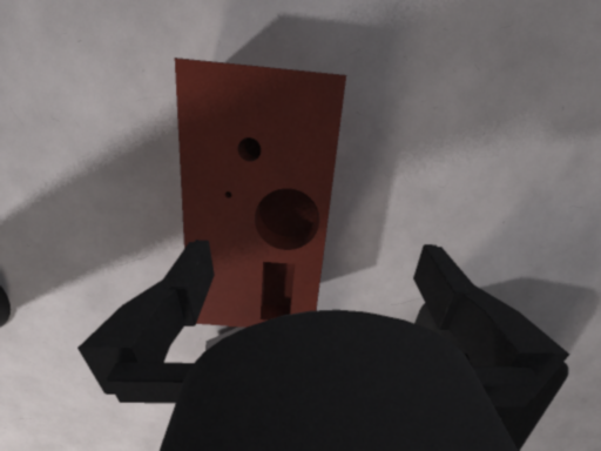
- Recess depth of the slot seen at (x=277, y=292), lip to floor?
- approximately 0.021 m
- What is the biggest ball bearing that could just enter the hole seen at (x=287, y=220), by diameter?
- approximately 0.047 m
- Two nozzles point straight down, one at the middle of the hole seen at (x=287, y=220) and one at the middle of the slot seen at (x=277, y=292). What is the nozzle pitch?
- approximately 0.061 m
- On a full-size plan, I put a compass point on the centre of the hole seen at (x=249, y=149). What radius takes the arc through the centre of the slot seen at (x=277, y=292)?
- approximately 0.110 m
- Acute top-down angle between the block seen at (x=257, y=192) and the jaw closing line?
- approximately 86°
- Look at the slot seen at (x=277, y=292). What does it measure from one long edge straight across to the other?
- approximately 0.024 m
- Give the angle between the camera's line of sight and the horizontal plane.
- approximately 70°
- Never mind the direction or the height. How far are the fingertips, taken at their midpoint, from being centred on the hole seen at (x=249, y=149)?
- approximately 0.060 m
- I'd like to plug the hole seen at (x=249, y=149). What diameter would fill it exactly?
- approximately 0.015 m
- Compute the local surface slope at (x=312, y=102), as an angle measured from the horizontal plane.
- approximately 0°
